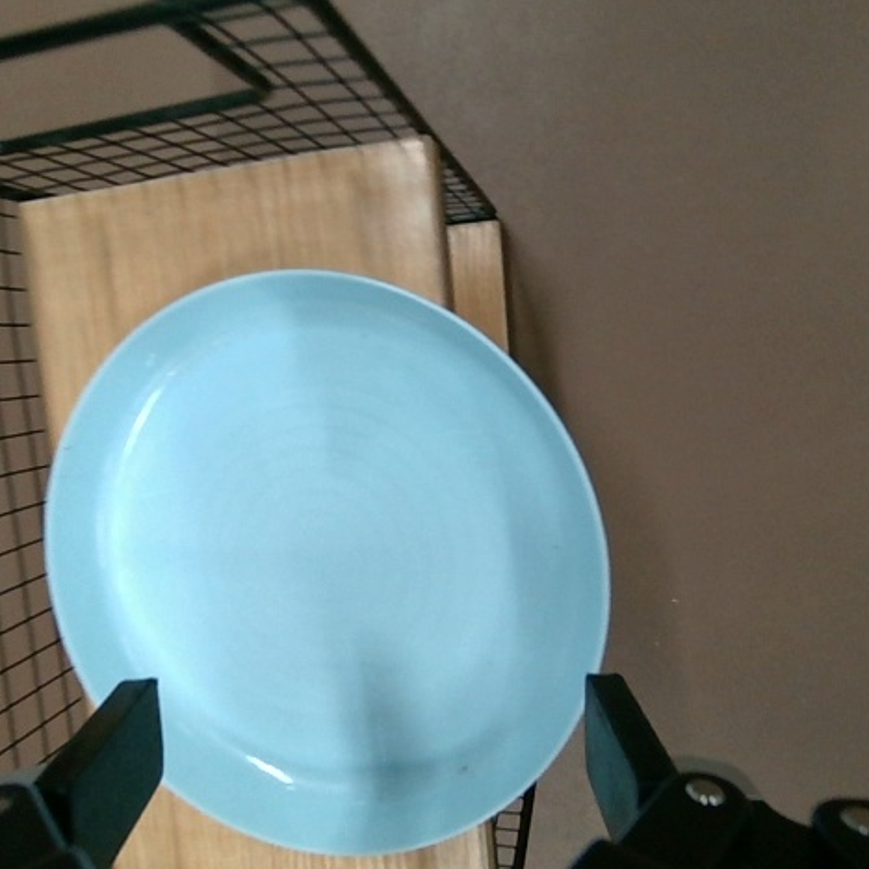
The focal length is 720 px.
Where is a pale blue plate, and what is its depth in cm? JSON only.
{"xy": [324, 520], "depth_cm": 22.5}
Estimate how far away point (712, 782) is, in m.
0.104
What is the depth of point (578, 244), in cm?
36.2
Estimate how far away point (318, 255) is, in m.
0.227
